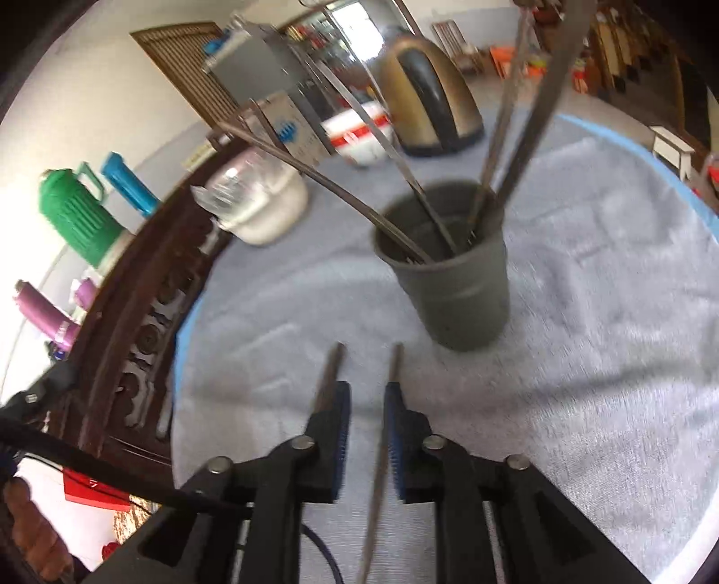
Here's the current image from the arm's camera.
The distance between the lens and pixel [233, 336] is 36 cm.
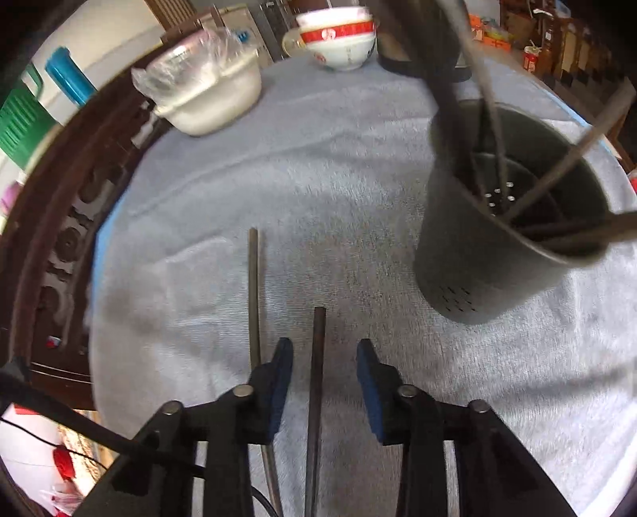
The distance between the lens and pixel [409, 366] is 13 cm.
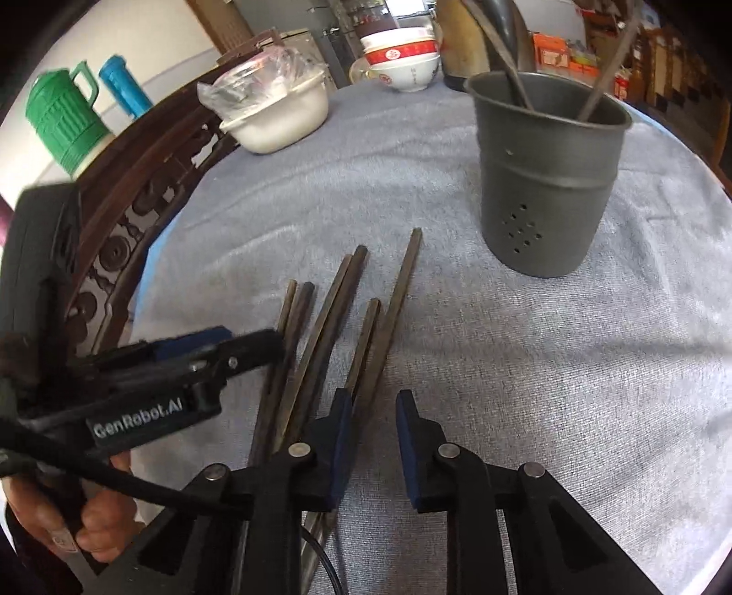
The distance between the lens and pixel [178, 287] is 26 cm.
